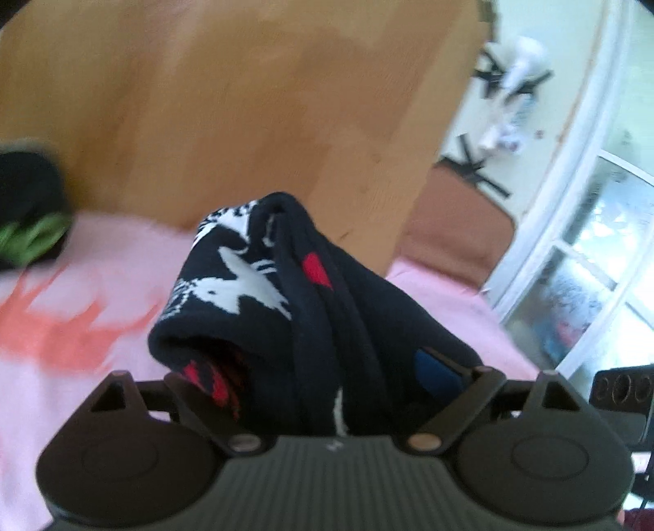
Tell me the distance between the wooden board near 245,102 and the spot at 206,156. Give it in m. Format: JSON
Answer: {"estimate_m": 0.092}
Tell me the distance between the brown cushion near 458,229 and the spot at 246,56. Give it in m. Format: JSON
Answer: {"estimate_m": 0.492}
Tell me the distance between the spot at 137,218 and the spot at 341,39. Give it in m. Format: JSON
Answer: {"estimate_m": 0.384}
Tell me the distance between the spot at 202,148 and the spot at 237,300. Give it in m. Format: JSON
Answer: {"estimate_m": 0.358}
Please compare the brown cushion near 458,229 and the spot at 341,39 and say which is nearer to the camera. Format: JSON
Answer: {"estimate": "spot at 341,39"}
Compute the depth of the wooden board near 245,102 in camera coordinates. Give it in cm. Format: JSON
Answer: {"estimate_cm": 34.2}
